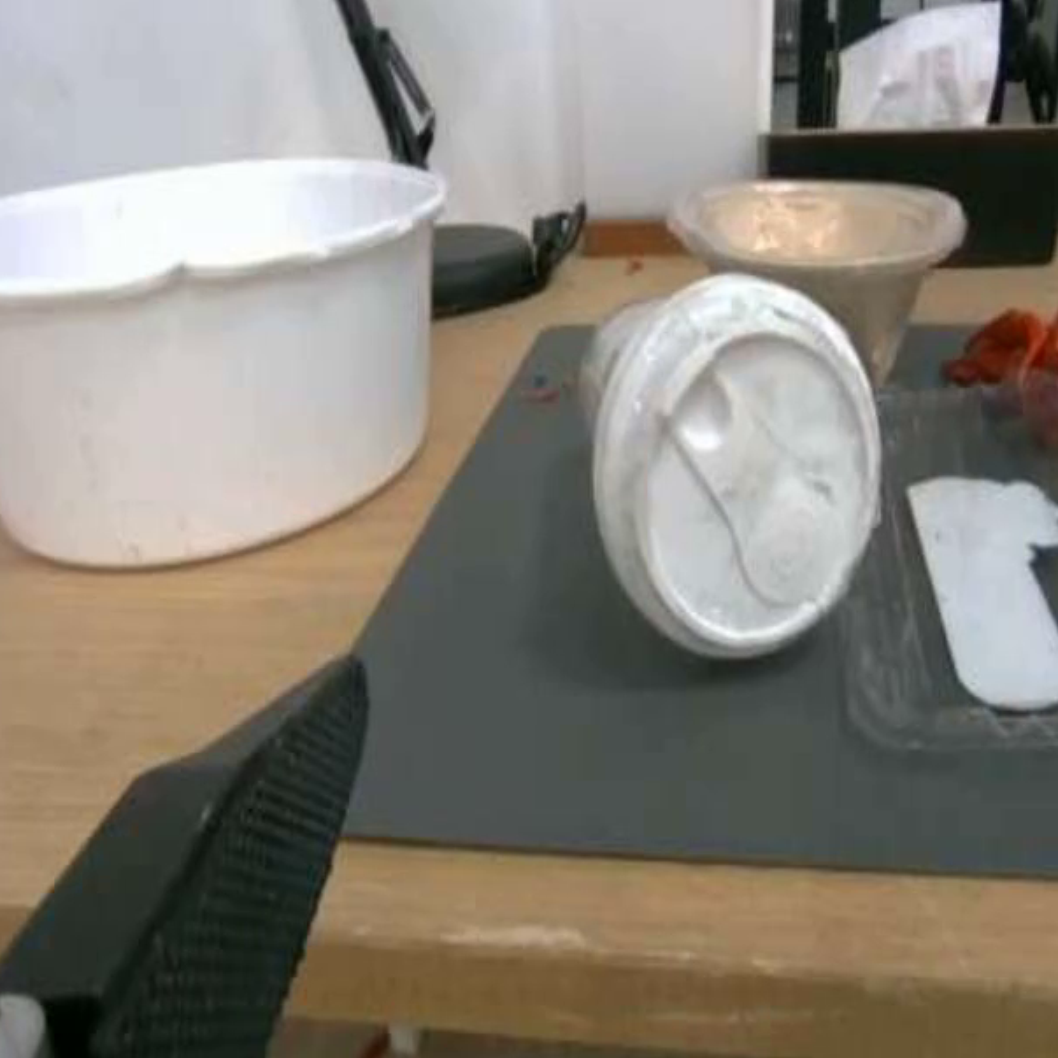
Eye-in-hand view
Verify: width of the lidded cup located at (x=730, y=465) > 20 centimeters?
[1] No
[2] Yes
1

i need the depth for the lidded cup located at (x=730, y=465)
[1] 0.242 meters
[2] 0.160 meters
1

